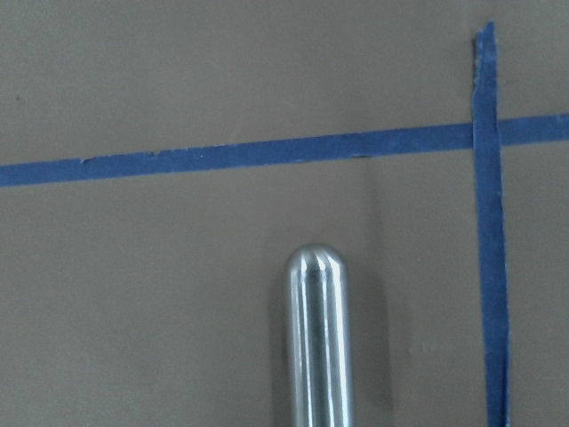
From this vantage point, how far off is the spot at pixel column 194, row 264?
17.8 centimeters

What's the distance between the spot at pixel column 388, row 264 and the spot at pixel column 322, row 171?
4.6 centimeters

How far away from the viewer does the spot at pixel column 483, row 312 sit?
16.1 centimeters

Tell me if the spot at pixel column 322, row 171 is beyond 40 centimeters from the camera.
nope

